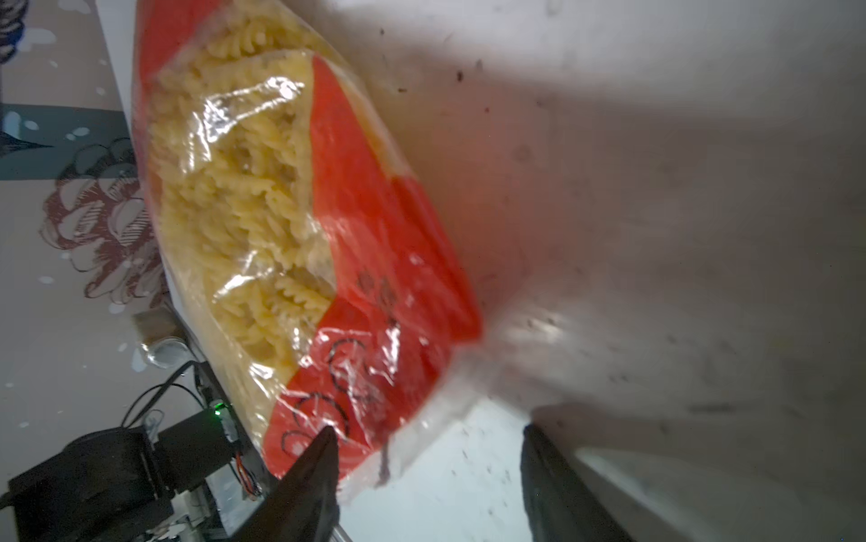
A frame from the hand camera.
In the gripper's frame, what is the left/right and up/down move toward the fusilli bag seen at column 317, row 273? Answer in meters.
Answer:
0.035 m left; 0.042 m up.
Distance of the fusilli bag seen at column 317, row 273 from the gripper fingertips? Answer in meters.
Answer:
0.060 m.
